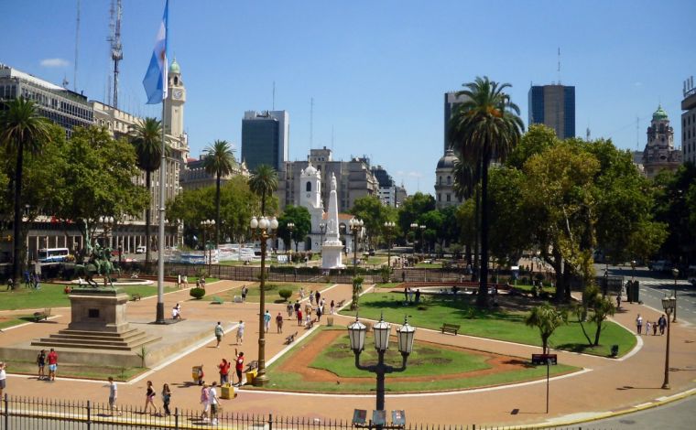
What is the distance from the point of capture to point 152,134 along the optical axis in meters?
75.7

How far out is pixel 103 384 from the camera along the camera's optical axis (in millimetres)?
24391

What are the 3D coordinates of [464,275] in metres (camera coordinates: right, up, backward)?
(13.28, -6.92, -70.56)

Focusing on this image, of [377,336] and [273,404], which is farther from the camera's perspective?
[273,404]

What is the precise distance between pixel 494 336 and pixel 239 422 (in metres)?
19.9

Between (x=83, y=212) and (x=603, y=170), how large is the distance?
162 ft

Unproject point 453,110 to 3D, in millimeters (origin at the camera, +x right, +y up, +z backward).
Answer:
(8873, 8796, -52062)

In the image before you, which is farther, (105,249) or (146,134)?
(146,134)

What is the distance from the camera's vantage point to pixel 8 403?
21719 mm

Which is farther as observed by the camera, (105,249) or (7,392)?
(105,249)

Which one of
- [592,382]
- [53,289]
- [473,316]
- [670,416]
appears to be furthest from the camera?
[53,289]

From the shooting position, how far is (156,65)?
117ft

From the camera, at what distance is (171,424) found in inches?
770

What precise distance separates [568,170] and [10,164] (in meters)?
50.5

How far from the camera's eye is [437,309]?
152 ft

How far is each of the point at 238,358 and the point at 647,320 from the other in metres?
29.9

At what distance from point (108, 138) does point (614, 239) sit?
51.1 metres

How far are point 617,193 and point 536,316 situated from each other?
921 inches

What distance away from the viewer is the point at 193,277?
2677 inches

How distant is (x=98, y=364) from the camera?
26797 millimetres

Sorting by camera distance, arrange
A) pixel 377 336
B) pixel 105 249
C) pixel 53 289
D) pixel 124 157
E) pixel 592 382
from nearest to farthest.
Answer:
1. pixel 377 336
2. pixel 592 382
3. pixel 105 249
4. pixel 53 289
5. pixel 124 157

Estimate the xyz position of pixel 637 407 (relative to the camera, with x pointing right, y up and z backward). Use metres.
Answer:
(10.33, -6.87, -22.12)

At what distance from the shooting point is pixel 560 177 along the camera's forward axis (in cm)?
4728
